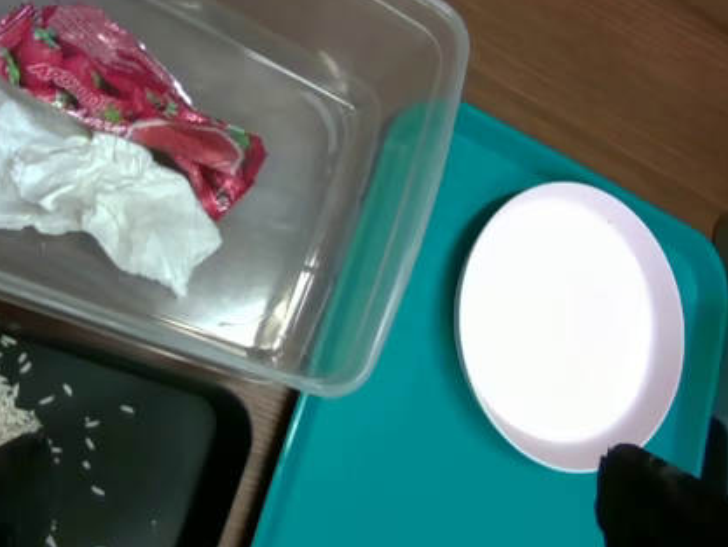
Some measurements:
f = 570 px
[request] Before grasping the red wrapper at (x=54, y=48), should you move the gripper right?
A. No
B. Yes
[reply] A
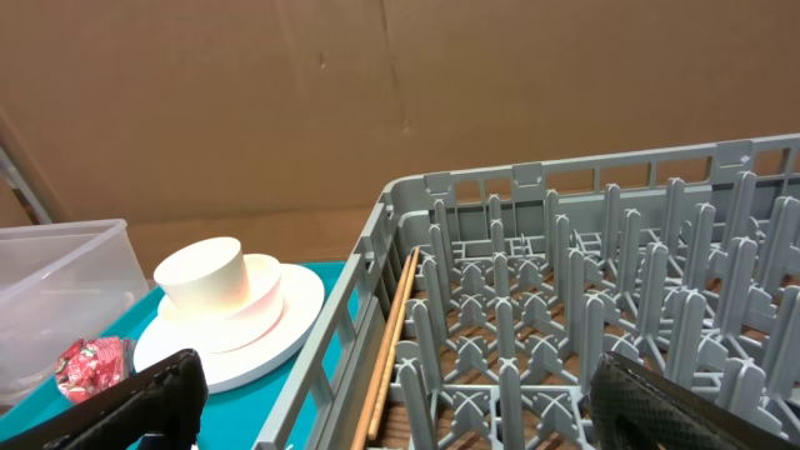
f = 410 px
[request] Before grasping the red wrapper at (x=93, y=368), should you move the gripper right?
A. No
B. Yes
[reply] A
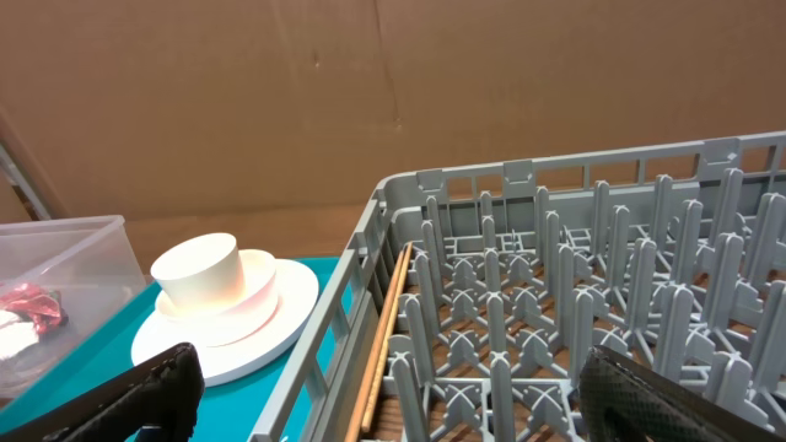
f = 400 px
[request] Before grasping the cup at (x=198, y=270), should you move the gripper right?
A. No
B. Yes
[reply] A
